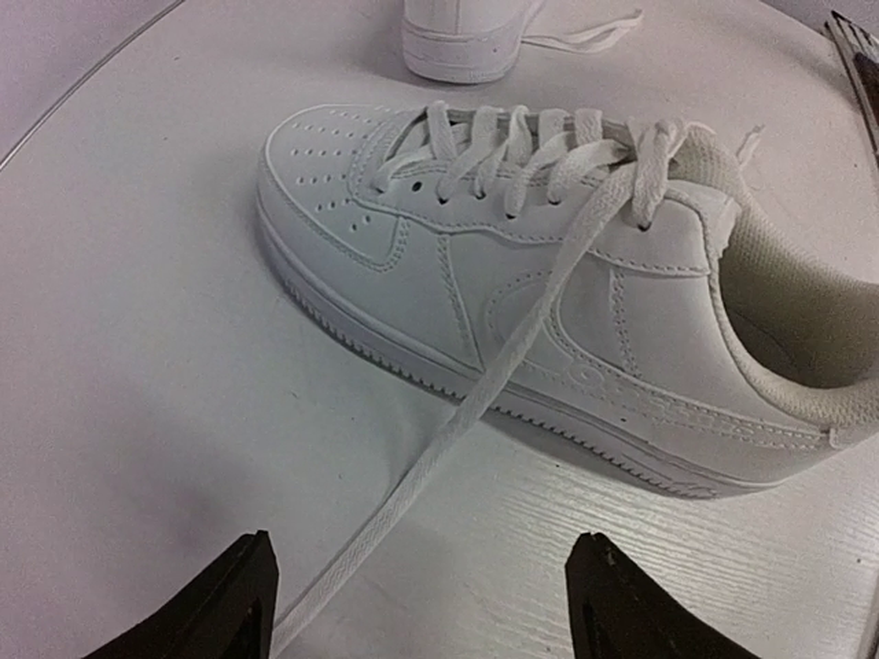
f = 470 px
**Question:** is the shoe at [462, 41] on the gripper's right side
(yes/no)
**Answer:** yes

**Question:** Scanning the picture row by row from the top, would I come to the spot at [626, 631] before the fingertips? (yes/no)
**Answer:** no

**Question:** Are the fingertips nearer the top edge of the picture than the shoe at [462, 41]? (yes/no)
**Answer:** no

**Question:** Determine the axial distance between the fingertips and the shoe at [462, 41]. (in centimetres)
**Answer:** 23.2

